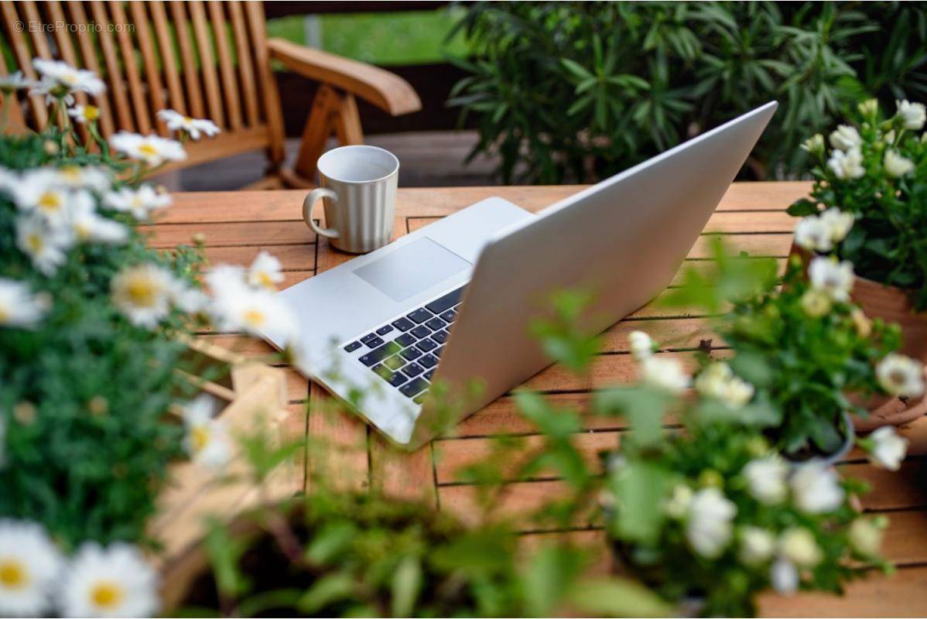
The straight-line distance between the white ceramic mug at column 356, row 197 and the laptop keyboard at column 408, row 346 is 150 millimetres.
From the lens, the white ceramic mug at column 356, row 197 is about 937 millimetres away.
From where the picture was taken, the laptop trackpad at column 412, row 268 is about 957 millimetres away.
The laptop trackpad at column 412, row 268 and the surface at column 73, row 337 are 368 millimetres apart.
Measured from the camera, the laptop keyboard at column 408, row 346 is 860 millimetres away.
